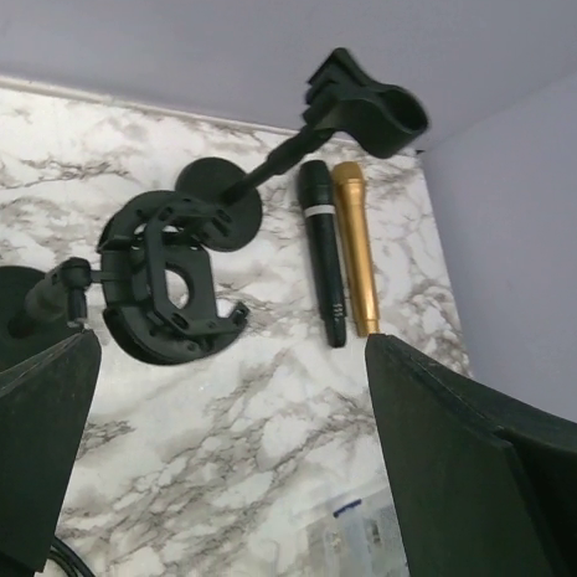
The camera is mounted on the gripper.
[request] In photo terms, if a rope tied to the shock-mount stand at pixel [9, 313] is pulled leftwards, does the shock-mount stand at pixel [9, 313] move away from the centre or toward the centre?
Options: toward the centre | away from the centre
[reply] away from the centre
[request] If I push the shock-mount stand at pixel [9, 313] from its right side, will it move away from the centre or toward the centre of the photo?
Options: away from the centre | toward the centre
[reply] away from the centre
